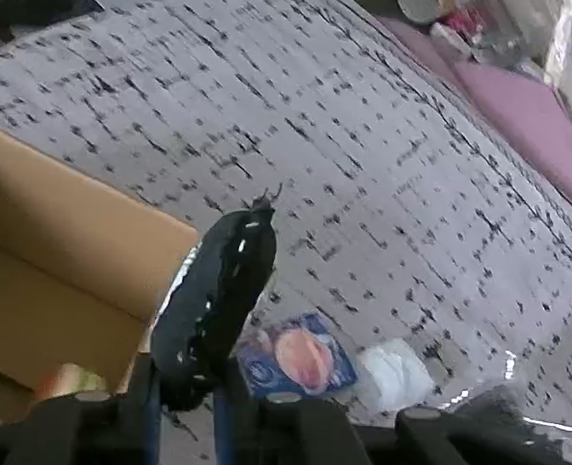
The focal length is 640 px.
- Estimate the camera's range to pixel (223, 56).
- 50.4 centimetres
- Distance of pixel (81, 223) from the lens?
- 30.2 centimetres
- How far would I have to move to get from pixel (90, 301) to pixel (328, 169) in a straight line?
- 21.7 centimetres
